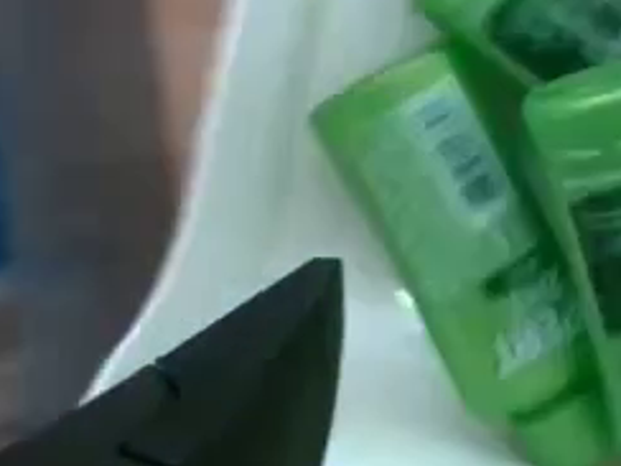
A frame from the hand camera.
What is the distance between the camera and the spot at pixel 576,345 (inches)? Format: JSON
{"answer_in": 6.7}
I want to know how far the spot at pixel 589,462 is from the spot at pixel 459,345. Report lengths in inches. Format: JSON
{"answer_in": 1.6}
Estimate depth: the spot at pixel 357,26. Report lengths in inches. Format: JSON
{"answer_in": 7.8}
distance camera the spot at pixel 581,182
Report lengths in inches. Format: JSON
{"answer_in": 6.1}
